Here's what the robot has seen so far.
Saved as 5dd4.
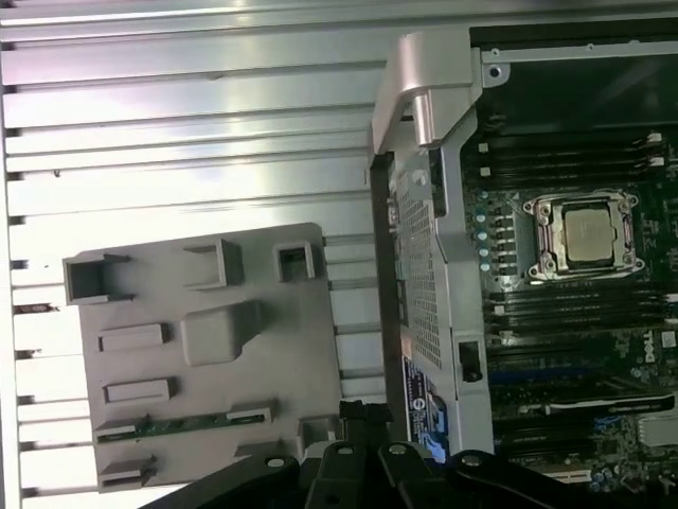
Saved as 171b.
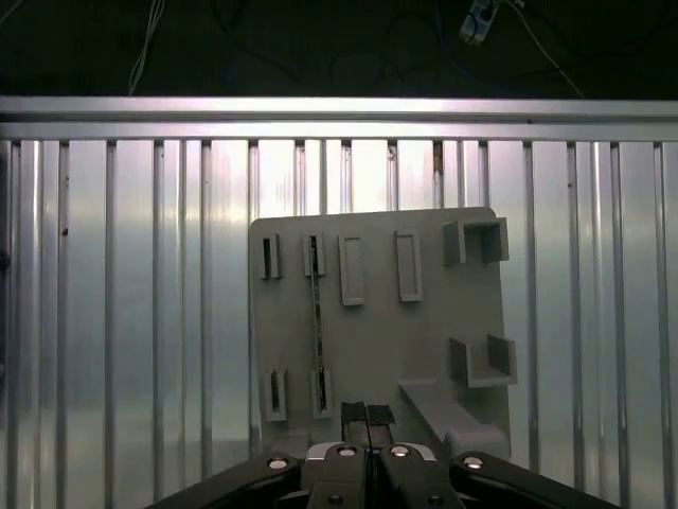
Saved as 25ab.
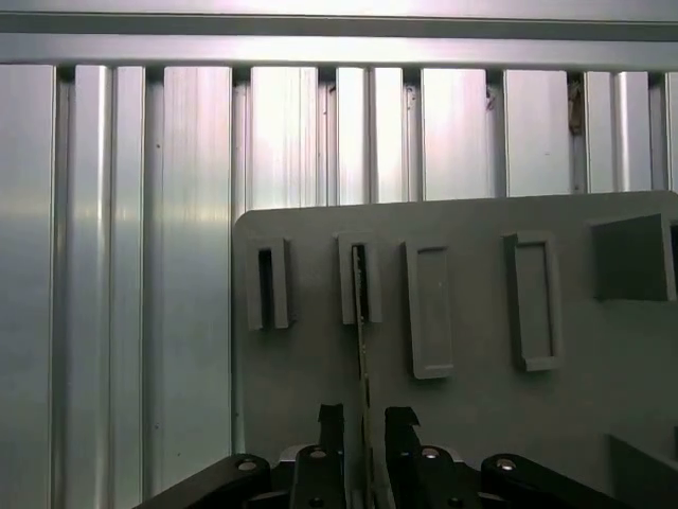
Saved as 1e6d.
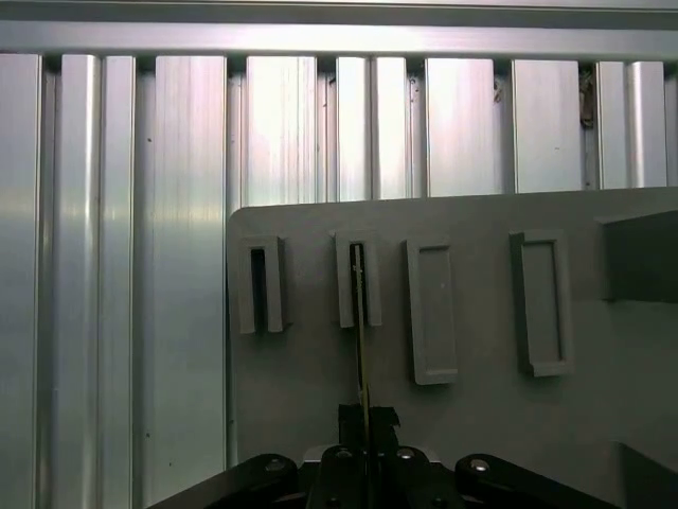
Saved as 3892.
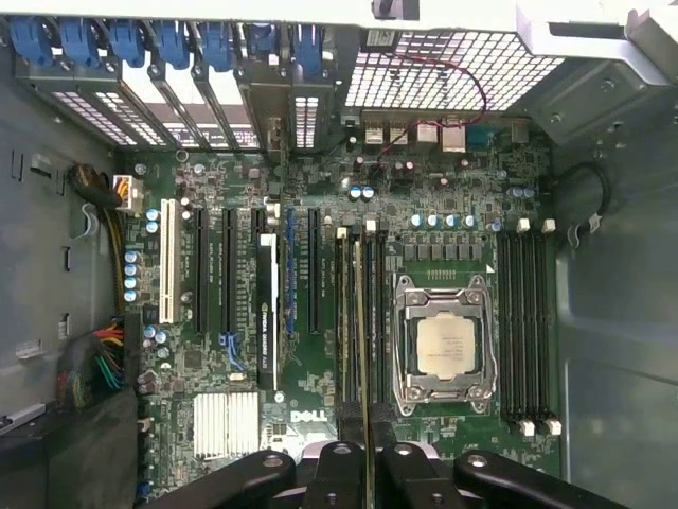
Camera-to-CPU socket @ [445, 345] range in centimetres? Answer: 30.7
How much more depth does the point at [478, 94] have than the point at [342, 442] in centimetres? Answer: 13.7
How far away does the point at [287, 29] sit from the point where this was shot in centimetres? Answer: 19.0
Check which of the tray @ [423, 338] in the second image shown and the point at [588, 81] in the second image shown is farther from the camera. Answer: point at [588, 81] in the second image shown
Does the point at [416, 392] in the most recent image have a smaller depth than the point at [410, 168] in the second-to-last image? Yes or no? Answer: No
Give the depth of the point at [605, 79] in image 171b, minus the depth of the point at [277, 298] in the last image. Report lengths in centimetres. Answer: 97.7
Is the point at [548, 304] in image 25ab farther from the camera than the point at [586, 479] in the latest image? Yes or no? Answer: No
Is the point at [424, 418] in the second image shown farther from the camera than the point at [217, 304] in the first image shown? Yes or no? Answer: No
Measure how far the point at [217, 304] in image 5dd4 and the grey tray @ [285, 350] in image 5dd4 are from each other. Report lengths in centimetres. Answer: 7.0
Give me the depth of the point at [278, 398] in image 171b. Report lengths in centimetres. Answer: 33.0
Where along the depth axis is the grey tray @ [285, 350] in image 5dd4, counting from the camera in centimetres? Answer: 36.4
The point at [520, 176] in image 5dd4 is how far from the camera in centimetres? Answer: 36.1
